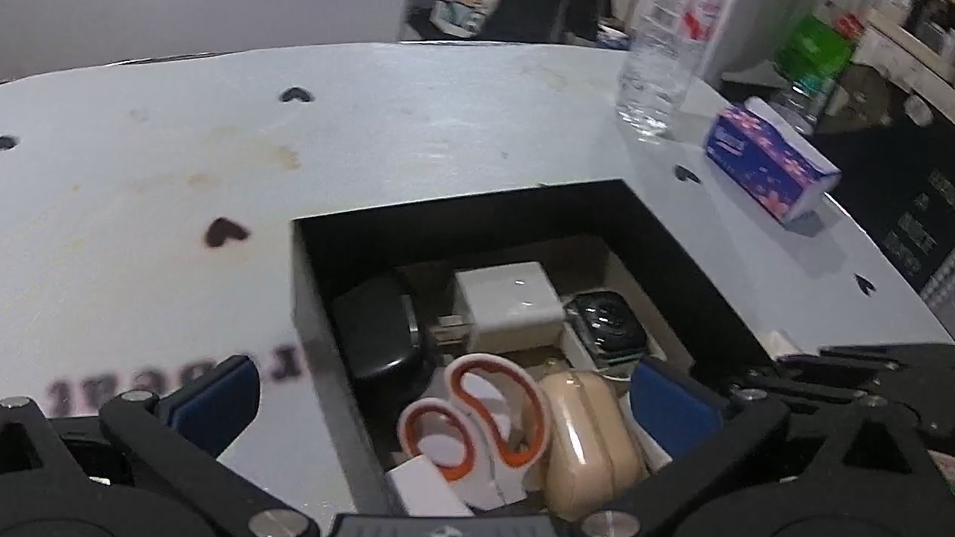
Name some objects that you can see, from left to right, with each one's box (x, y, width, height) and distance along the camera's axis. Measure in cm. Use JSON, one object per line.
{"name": "black box", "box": [293, 180, 475, 333], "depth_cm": 34.1}
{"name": "white orange scissors", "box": [397, 353, 153, 156], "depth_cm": 21.9}
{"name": "white power adapter", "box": [453, 262, 112, 92], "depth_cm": 28.3}
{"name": "purple tissue box", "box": [706, 98, 135, 126], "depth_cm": 43.9}
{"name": "clear plastic bottle", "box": [769, 72, 65, 64], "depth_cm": 146.4}
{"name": "green plastic bag", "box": [776, 15, 77, 71], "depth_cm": 153.9}

